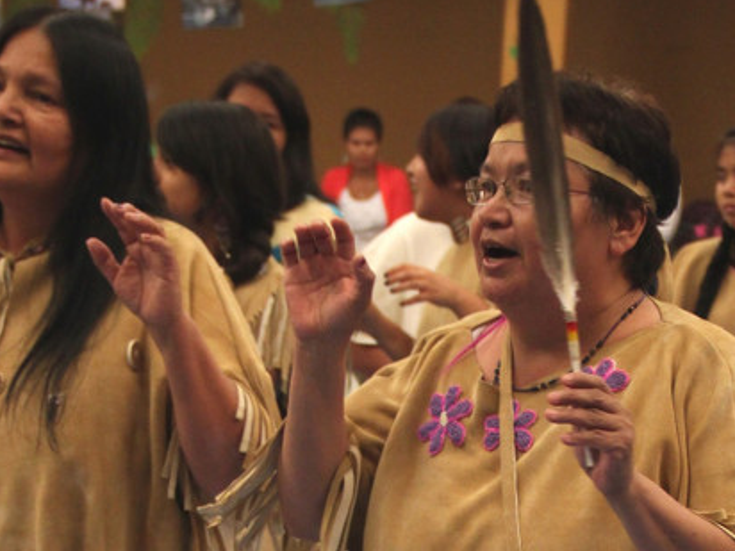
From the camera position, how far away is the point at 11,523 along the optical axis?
474 cm

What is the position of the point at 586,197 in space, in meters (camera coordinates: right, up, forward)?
(0.36, 0.13, 4.17)

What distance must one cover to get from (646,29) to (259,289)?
15.2m

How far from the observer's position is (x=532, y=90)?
3.53 meters

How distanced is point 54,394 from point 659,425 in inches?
52.2

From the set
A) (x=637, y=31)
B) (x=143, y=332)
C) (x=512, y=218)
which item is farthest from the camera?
(x=637, y=31)

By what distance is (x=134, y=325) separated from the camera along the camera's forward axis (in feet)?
15.9

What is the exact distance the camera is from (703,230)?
15638mm

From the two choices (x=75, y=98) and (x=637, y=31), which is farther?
(x=637, y=31)

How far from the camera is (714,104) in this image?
2190 cm

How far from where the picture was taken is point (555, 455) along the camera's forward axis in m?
4.03

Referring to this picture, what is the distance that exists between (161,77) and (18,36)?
18.5m

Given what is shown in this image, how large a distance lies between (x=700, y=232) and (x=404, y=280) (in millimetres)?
8478

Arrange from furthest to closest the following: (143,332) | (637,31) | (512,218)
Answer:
(637,31)
(143,332)
(512,218)

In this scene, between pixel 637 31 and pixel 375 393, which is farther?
pixel 637 31

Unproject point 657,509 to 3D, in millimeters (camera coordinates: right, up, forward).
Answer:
(424, -342, 3656)

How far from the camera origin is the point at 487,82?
71.0 ft

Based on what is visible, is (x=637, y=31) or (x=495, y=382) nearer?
(x=495, y=382)

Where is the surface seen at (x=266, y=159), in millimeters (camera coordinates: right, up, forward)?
(-299, 344, 7407)

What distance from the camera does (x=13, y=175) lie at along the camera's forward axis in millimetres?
4930

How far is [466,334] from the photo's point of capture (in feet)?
14.8

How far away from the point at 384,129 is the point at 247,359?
17.8 meters

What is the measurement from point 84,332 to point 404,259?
401cm
